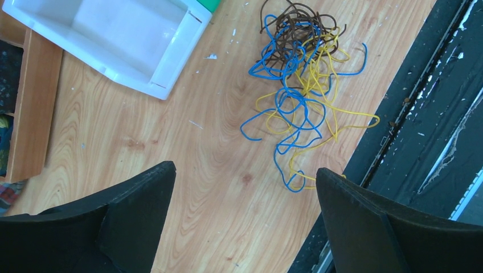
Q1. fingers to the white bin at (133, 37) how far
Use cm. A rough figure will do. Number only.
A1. 28

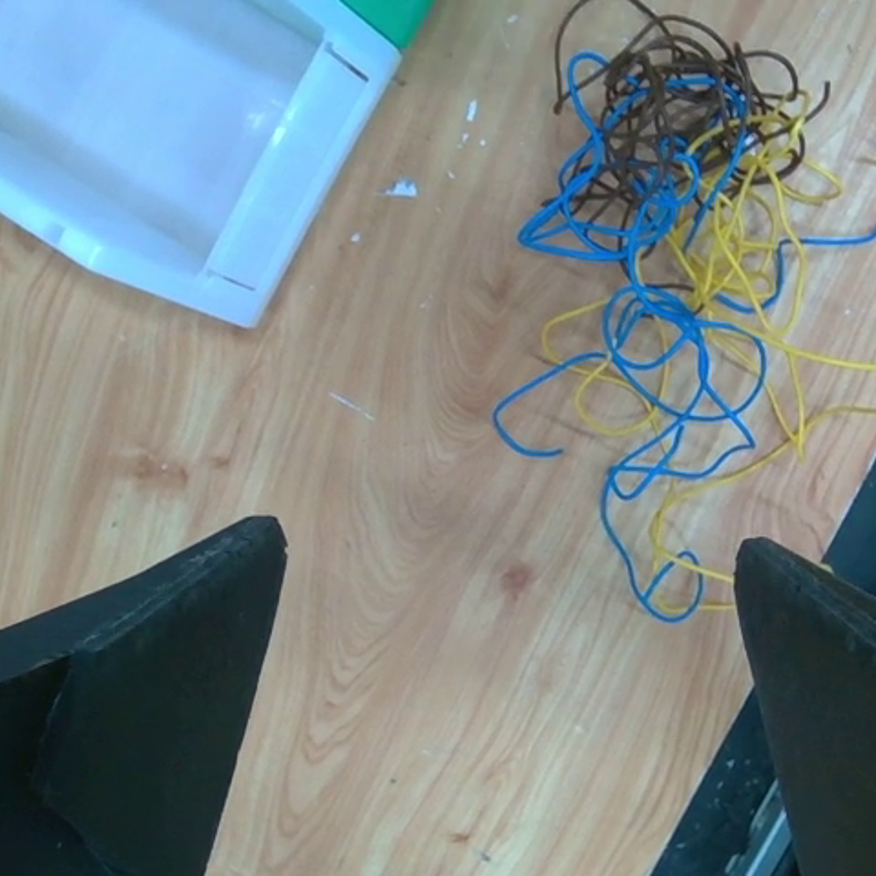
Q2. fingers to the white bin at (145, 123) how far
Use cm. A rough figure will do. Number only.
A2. 28

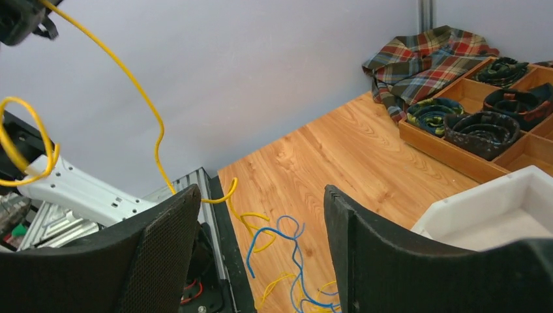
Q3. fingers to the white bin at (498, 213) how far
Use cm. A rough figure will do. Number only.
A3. 43

